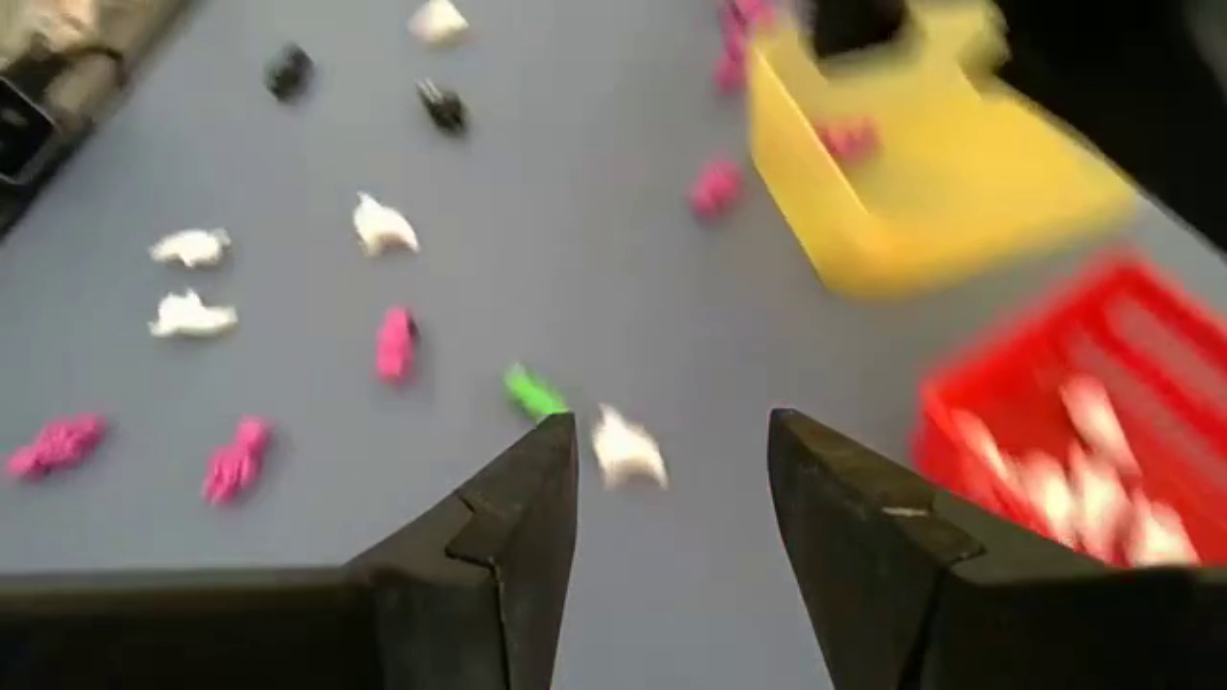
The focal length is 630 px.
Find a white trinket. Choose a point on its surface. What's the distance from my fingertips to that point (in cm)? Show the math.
Where the fingertips would meet: pixel (673, 451), depth ~ 10.9 cm
White trinket: pixel (627, 451), depth ~ 26.0 cm
Forward = object depth - fingertip depth = 26.0 - 10.9 = 15.1 cm
Right of the fingertips ~ -0.4 cm
Down from the fingertips ~ 2.5 cm
Total distance = sqrt(forward**2 + right**2 + down**2) = sqrt(15.1**2 + (-0.4)**2 + 2.5**2) = 15.3 cm
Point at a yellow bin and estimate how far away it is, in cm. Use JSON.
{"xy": [986, 184], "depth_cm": 32.6}
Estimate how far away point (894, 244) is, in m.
0.252
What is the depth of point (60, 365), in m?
0.296
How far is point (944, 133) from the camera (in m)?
0.342
